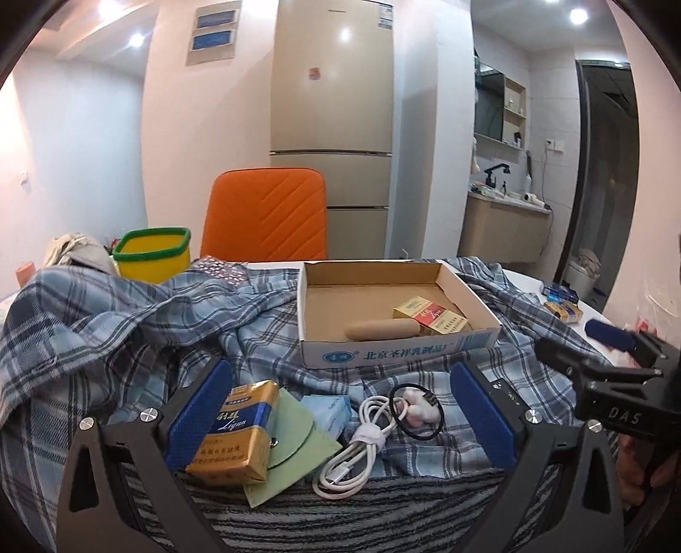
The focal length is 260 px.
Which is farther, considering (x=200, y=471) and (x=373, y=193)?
(x=373, y=193)

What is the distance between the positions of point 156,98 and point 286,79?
3.333 feet

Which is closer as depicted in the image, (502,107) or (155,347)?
(155,347)

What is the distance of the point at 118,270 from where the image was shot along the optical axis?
309mm

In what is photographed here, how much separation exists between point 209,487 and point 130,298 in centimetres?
17.9

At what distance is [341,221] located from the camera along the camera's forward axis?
44.12 inches

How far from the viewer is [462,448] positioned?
0.170 metres

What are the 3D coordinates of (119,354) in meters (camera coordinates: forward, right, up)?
(0.165, -0.196, -0.063)

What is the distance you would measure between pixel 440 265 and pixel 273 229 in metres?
0.445

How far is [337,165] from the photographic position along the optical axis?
100.4 centimetres

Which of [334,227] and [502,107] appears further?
[502,107]

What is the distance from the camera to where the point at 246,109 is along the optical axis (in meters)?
1.208

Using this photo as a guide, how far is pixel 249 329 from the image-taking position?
304mm

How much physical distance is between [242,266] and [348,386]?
0.319 meters

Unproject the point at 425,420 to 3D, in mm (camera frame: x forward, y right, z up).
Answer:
(190, 72, -115)

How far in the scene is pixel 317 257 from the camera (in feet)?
2.185

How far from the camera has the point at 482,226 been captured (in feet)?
4.299
